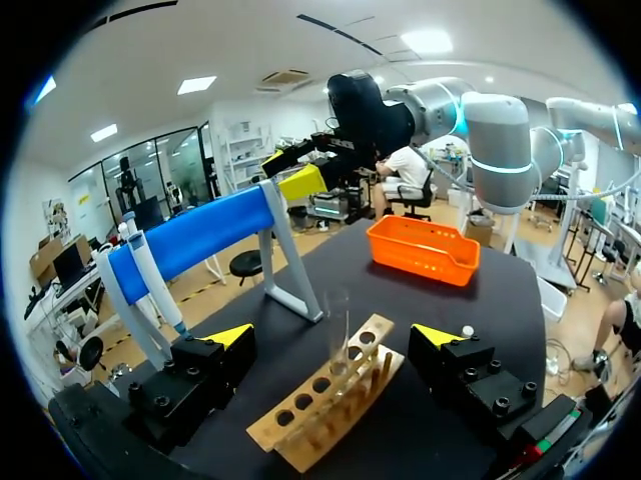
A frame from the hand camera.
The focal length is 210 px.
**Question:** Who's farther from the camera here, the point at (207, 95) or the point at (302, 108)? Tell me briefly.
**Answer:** The point at (302, 108) is farther.

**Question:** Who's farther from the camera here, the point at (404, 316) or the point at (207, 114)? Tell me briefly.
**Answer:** The point at (207, 114) is farther.

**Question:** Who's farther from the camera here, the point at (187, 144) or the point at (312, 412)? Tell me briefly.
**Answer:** The point at (187, 144) is farther.

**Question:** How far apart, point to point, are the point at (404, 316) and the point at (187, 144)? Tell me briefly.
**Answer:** That's roughly 6.09 metres.

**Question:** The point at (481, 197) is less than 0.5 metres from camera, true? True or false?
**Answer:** true

